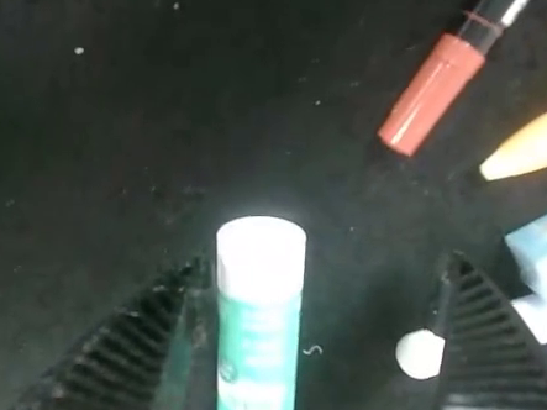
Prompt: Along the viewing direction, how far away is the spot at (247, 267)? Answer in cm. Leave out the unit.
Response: 11.5

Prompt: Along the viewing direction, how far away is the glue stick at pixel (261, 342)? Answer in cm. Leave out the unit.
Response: 12.6

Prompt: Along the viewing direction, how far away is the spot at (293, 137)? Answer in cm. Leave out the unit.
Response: 12.8

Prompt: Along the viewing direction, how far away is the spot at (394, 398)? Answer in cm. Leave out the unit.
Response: 15.8

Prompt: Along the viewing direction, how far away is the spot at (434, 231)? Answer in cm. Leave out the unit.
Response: 14.0

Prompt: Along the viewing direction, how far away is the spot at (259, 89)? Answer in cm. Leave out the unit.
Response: 12.3

